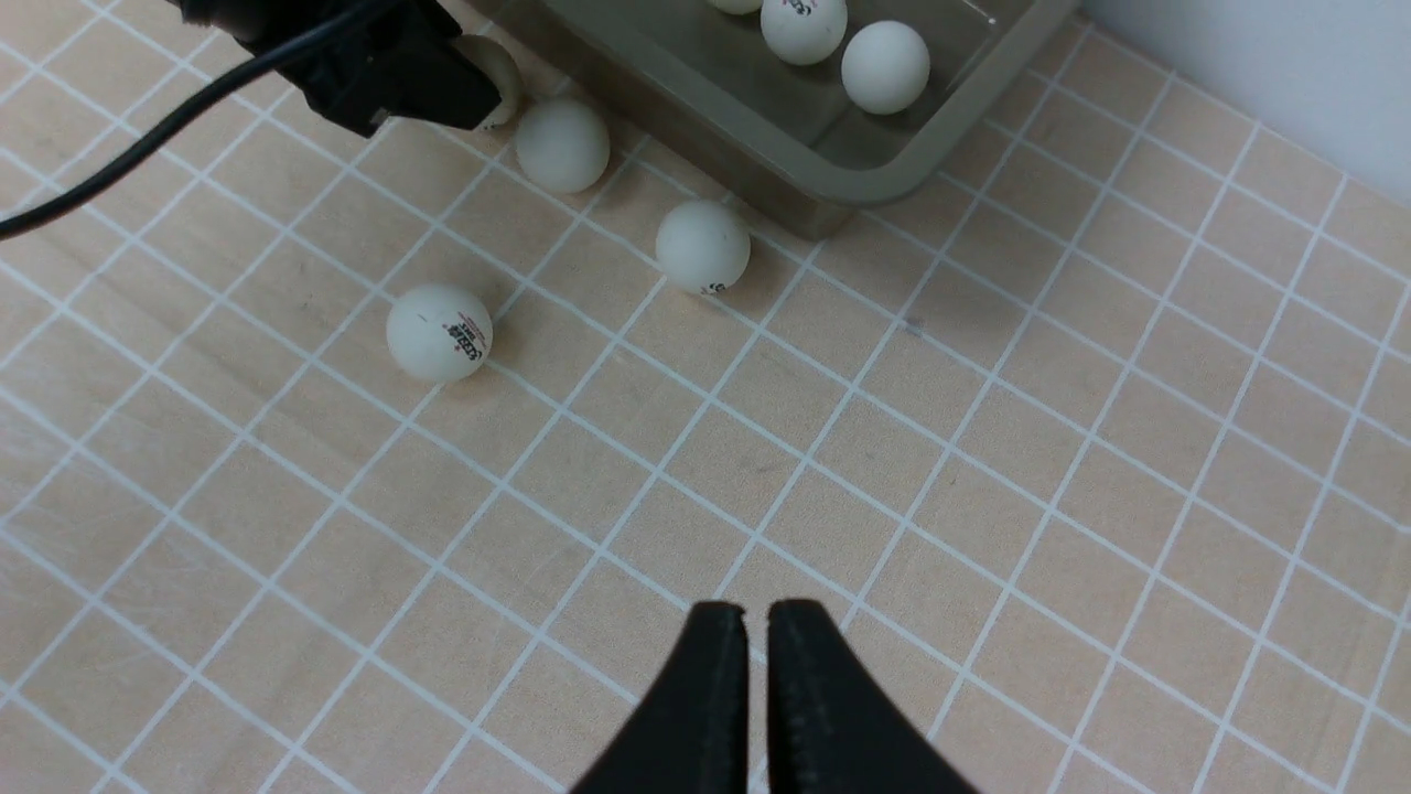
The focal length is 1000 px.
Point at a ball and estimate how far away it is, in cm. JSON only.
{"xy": [438, 321], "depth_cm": 38.1}
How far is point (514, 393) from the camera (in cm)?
41.3
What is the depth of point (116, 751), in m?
0.352
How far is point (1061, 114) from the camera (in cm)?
49.0
